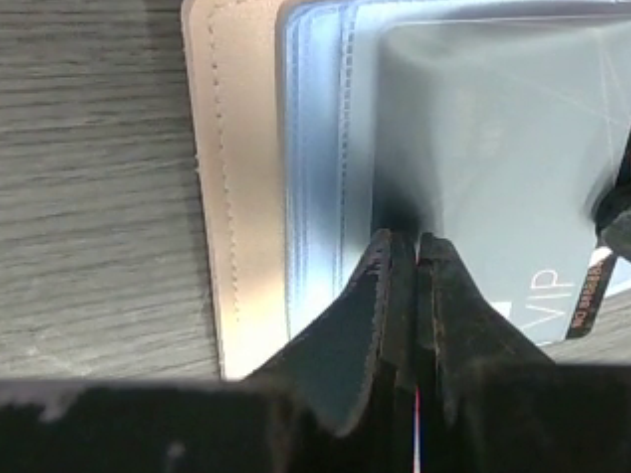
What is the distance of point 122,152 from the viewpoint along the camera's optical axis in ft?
0.426

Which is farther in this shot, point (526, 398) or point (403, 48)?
point (403, 48)

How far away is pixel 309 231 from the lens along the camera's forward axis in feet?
0.487

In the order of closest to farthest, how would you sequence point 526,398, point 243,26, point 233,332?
1. point 526,398
2. point 243,26
3. point 233,332

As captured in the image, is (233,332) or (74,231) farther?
(233,332)

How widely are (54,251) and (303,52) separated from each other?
5.3 centimetres

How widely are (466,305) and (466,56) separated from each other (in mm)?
48

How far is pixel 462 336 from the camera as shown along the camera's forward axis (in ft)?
0.306

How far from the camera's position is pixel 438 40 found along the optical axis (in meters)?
0.129

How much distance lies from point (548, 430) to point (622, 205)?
0.417 ft

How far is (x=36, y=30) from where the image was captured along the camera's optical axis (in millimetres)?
113

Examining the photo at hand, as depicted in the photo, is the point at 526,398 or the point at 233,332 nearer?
the point at 526,398

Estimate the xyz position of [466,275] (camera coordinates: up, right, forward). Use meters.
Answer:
(-0.006, 0.023, 0.119)

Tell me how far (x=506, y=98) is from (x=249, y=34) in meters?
0.048

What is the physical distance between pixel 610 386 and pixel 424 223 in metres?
0.120

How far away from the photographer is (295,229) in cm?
14.7

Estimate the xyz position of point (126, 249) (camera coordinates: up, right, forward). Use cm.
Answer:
(-0.2, -3.2, 14.1)

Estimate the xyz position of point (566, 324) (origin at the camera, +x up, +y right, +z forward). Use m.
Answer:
(-0.022, 0.061, 0.186)

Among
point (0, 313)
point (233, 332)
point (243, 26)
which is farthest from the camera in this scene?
point (233, 332)

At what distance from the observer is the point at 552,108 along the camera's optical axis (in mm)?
141

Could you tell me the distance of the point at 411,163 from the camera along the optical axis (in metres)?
0.143

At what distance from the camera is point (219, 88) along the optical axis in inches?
4.92

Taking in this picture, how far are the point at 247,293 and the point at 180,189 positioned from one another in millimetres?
27
